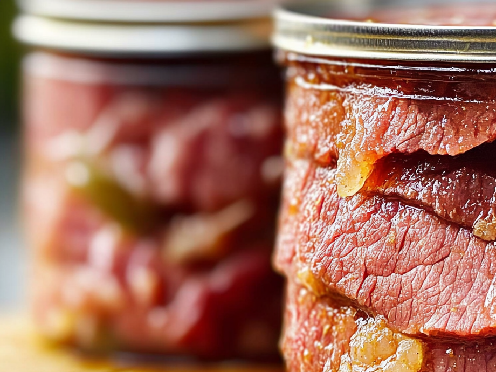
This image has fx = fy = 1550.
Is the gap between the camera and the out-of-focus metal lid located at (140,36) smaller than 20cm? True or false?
false

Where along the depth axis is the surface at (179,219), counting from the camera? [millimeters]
486mm

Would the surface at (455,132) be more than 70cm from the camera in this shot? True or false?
false

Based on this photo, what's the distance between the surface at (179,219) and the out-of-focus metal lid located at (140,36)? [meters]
0.059m

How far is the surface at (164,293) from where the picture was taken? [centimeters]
48.5cm

